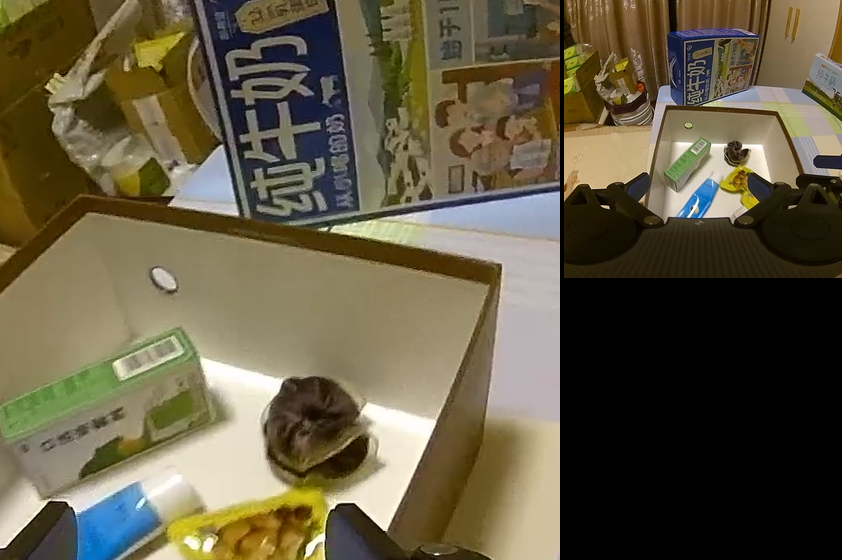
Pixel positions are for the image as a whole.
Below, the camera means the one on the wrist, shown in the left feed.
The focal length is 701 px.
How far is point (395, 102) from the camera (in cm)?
44.6
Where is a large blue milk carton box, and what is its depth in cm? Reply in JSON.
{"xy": [391, 58], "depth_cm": 42.3}
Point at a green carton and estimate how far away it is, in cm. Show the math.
Position in the image: (105, 410)
Opposite edges: (14, 456), (203, 371)
Size in pixels = √((203 - 14)² + (456 - 371)²) = 207 px
Real size ≈ 11.0 cm
Depth = focal length × real size / size in pixels = 701 × 11.0 / 207 = 37.3 cm
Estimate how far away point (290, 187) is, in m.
0.494
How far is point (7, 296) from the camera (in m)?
0.364
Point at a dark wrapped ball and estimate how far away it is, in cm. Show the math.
Position in the image: (316, 428)
Opposite edges: (260, 432), (372, 432)
Size in pixels = 372 - 260 = 112 px
Real size ≈ 5.7 cm
Depth = focal length × real size / size in pixels = 701 × 5.7 / 112 = 35.7 cm
